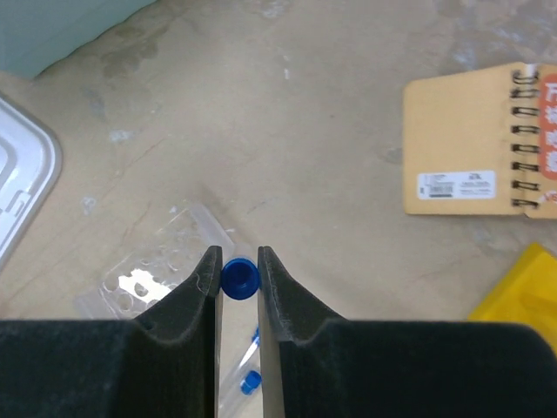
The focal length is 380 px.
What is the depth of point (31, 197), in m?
0.351
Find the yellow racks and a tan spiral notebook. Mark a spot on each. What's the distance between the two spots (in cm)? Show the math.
Yellow racks: at (547, 305), depth: about 26.1 cm
Tan spiral notebook: at (495, 144), depth: about 26.2 cm
Difference in the image plane: about 11.8 cm
Depth difference = 26.2 - 26.1 = 0.1 cm
Total distance = sqrt(difference in the image plane^2 + depth difference^2) = sqrt(11.8^2 + 0.1^2) = 11.8 cm
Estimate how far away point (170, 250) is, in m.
0.333
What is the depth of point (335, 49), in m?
0.310
